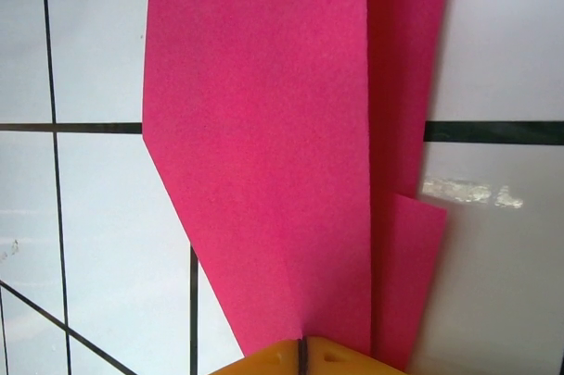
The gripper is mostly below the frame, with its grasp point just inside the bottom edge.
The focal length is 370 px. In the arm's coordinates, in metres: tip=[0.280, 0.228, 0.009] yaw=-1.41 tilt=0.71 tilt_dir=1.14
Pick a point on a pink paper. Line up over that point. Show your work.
Pink paper: pixel (256, 130)
Going straight down, the gripper lands at: (311, 356)
Offset right in the image ≈ -0.011 m
Offset up in the image ≈ 0.058 m
Image right, in the arm's axes = (cos(yaw), sin(yaw)) = (cos(-1.41), sin(-1.41)) = (0.160, -0.987)
Image up, in the arm's axes = (-sin(yaw), cos(yaw)) = (0.987, 0.160)
Move = offset right × image right + offset up × image up = -0.011 × (0.160, -0.987) + 0.058 × (0.987, 0.160) = (0.055, 0.020) m
Goal = tip + move = (0.280, 0.228) + (0.055, 0.020) = (0.335, 0.248) m
Length of the move = √(0.055² + 0.020²) = 0.059 m
Lined up to begin with (within 0.02 m)? 0.059 ≥ 0.02, so no
